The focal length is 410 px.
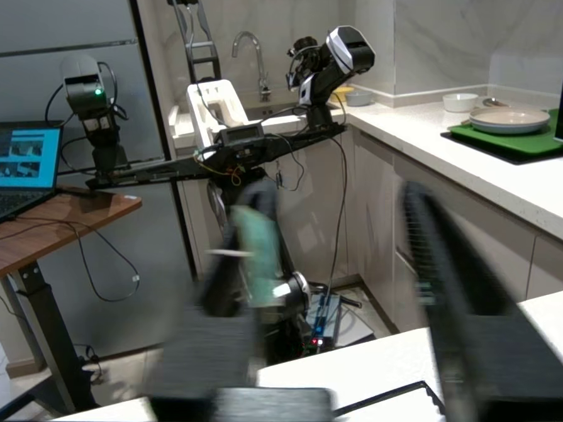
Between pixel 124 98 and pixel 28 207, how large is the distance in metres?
0.517

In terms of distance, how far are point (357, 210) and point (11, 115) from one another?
4.267 ft

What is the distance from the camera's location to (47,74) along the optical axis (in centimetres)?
136.0

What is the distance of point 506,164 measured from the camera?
0.870 m

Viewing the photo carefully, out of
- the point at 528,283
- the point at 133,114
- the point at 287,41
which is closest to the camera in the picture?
the point at 528,283

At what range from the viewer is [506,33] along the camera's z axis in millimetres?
1433

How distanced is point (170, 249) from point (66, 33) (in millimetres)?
824

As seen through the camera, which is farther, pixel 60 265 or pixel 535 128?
pixel 60 265

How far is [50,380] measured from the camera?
1.573 metres

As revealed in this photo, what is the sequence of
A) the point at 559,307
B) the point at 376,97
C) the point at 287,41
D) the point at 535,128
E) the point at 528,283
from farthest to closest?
the point at 287,41
the point at 376,97
the point at 535,128
the point at 528,283
the point at 559,307

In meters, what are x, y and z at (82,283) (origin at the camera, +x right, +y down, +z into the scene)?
(-0.774, 0.286, 1.640)

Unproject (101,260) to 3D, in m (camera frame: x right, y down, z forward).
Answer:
(-0.689, 0.193, 1.617)

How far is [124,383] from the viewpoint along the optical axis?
5.465 ft

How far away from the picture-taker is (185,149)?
1581 millimetres

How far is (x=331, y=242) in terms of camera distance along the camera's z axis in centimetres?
181.5

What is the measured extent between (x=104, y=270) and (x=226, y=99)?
2.768 feet

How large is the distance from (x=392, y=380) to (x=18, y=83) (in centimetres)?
147.7

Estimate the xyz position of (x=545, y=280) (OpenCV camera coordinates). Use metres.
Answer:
(0.483, 0.127, 0.714)

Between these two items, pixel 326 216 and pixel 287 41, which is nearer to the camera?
pixel 326 216

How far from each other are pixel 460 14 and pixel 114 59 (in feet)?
4.028

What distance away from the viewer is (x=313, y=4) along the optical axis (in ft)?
6.416

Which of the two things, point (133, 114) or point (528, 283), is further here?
point (133, 114)

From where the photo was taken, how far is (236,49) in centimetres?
184.2
